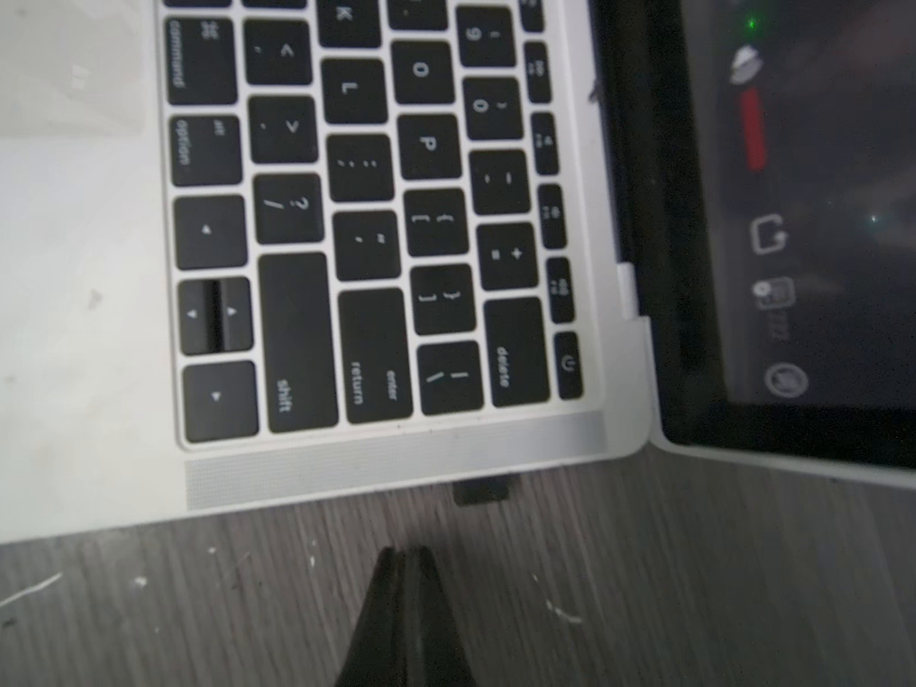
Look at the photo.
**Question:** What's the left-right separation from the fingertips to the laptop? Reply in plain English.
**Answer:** Roughly 0.031 m left.

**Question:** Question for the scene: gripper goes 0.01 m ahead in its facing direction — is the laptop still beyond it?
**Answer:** yes

